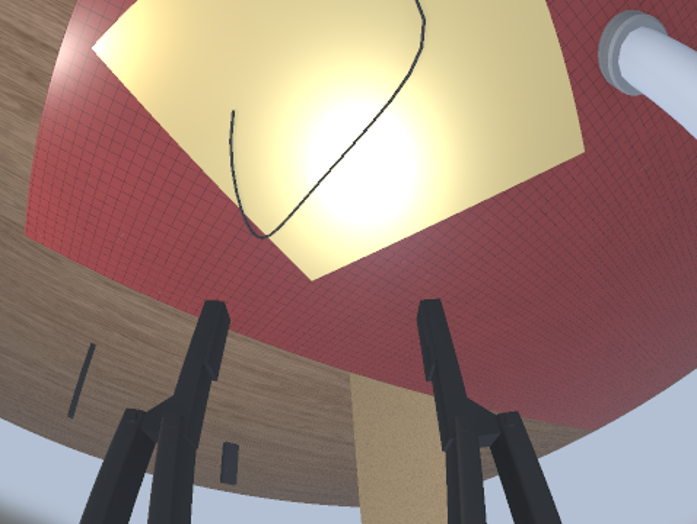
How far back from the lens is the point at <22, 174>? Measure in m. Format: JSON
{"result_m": 0.978}
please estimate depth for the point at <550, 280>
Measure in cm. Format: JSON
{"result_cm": 53.4}
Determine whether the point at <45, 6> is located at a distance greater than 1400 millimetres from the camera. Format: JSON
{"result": false}
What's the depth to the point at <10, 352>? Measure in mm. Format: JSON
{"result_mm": 1764}
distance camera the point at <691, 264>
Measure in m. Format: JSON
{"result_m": 0.549}
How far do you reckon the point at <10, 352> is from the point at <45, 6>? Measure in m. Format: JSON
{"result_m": 2.117}
